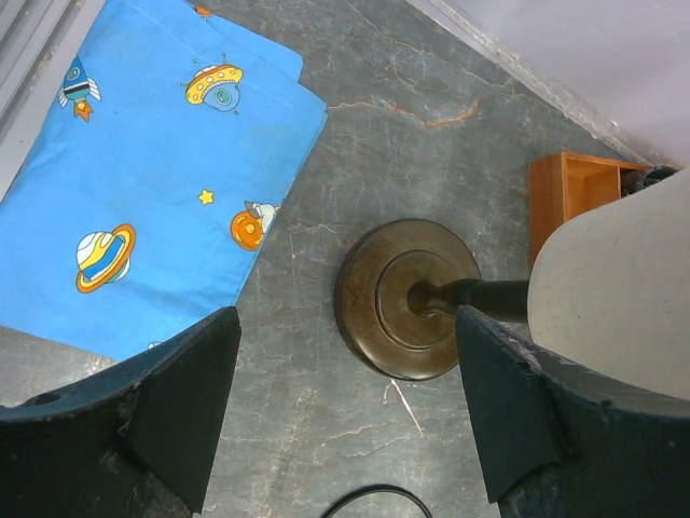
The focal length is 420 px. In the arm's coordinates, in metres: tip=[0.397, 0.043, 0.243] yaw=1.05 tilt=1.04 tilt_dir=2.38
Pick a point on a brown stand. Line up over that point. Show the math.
Brown stand: at (405, 275)
Spot straight below the gripper: (249, 309)
Gap right in the image: about 0.136 m
Gap up in the image: about 0.030 m
Image right, in the arm's axes = (cos(yaw), sin(yaw)) = (cos(1.05), sin(1.05)) = (0.498, 0.867)
Image up, in the arm's axes = (-sin(yaw), cos(yaw)) = (-0.867, 0.498)
Move = gap right * image right + gap up * image up = 0.136 * (0.498, 0.867) + 0.030 * (-0.867, 0.498) = (0.042, 0.133) m
New position = tip + move = (0.397, 0.043) + (0.042, 0.133) = (0.439, 0.176) m
Distance to move = sqrt(0.042^2 + 0.133^2) = 0.139 m
Already lined up (within 0.02 m)? 0.139 >= 0.02, so no
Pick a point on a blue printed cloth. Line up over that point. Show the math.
Blue printed cloth: at (180, 132)
Spot straight below the gripper: (249, 309)
Gap right in the image: about -0.061 m
Gap up in the image: about 0.142 m
Image right, in the arm's axes = (cos(yaw), sin(yaw)) = (cos(1.05), sin(1.05)) = (0.498, 0.867)
Image up, in the arm's axes = (-sin(yaw), cos(yaw)) = (-0.867, 0.498)
Move = gap right * image right + gap up * image up = -0.061 * (0.498, 0.867) + 0.142 * (-0.867, 0.498) = (-0.153, 0.018) m
New position = tip + move = (0.397, 0.043) + (-0.153, 0.018) = (0.244, 0.061) m
Distance to move = sqrt((-0.153)^2 + 0.018^2) = 0.154 m
Already lined up (within 0.02 m)? 0.154 >= 0.02, so no
